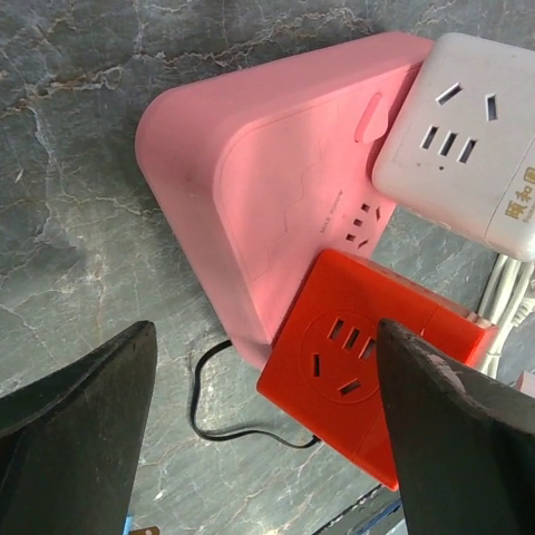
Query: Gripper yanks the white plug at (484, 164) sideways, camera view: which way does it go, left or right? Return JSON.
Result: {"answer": "left"}
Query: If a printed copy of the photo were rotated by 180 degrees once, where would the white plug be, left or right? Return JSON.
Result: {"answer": "left"}
